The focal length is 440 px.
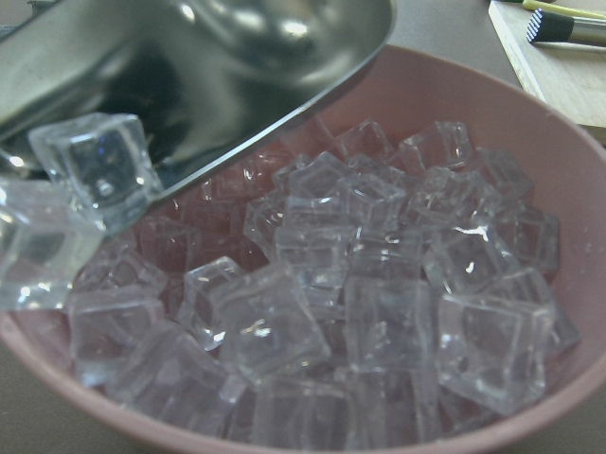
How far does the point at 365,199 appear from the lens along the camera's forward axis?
17.8 centimetres

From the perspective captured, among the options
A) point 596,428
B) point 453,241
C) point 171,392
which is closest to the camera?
point 171,392

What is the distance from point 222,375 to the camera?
4.79 inches

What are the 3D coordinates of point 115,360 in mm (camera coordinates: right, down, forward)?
(-51, 35, 118)

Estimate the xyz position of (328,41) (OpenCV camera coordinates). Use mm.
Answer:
(10, -78, 182)

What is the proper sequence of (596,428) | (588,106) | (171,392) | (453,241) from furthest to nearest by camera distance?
(588,106) > (596,428) > (453,241) > (171,392)

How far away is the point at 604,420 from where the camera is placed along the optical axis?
182 mm

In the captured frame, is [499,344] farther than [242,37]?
No

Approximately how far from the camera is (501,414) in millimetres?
110

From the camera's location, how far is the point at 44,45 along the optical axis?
0.17 meters

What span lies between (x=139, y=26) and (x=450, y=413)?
181mm

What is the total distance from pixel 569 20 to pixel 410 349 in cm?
46.6

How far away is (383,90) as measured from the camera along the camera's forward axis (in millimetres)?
224

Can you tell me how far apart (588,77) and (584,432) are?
13.79 inches

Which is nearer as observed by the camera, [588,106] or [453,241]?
[453,241]

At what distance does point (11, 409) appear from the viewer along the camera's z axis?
17.5cm

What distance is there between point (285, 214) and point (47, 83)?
0.10 m

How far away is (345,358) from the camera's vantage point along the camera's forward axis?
12.9cm

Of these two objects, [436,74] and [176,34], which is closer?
[176,34]

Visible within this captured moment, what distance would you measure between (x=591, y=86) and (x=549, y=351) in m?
0.36

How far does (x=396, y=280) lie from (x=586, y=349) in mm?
56

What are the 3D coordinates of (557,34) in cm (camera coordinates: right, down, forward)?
(25.8, -19.8, 44.5)

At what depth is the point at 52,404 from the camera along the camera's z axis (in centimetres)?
17.8
